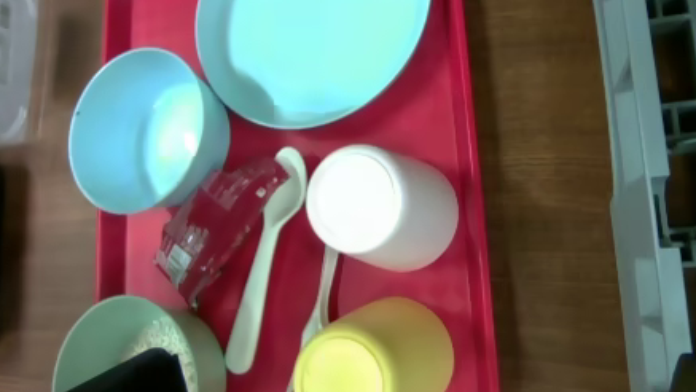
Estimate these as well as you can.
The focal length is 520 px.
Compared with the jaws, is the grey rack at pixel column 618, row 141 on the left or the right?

right

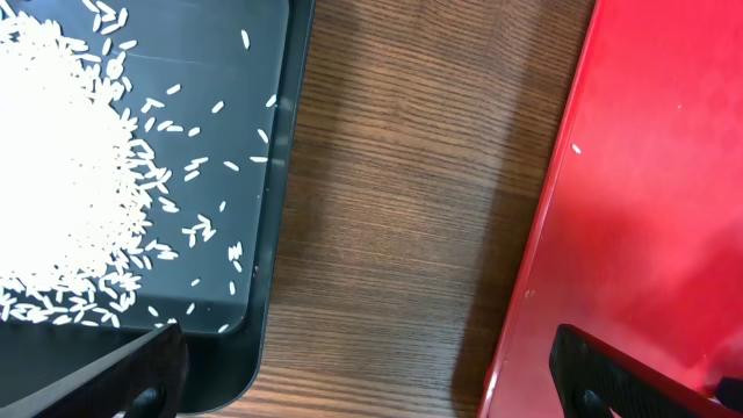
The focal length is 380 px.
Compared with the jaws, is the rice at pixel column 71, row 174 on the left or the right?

left

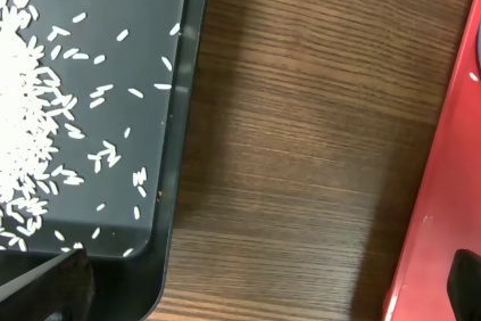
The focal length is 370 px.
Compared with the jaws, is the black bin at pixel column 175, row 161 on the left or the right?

left

